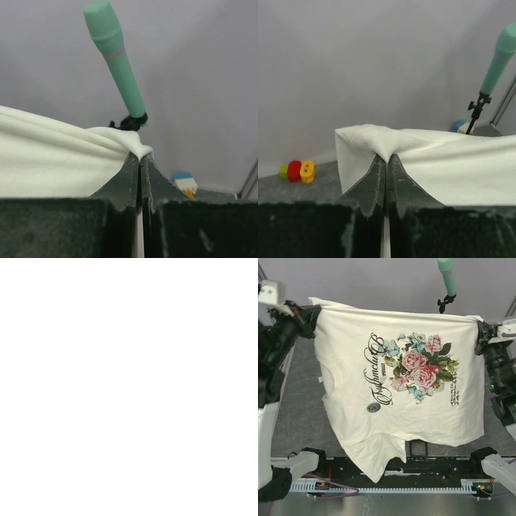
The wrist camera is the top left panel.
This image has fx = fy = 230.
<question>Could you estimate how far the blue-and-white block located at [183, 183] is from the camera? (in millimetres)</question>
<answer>713 mm</answer>
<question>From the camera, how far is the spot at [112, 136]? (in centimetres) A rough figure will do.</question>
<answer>16 cm</answer>
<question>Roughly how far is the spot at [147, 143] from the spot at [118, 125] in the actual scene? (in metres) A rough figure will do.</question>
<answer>0.11 m</answer>
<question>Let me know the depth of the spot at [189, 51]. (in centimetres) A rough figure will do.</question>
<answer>55 cm</answer>
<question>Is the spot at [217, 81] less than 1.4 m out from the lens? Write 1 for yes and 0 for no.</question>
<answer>1</answer>
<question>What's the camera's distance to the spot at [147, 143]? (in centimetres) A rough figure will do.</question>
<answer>71 cm</answer>
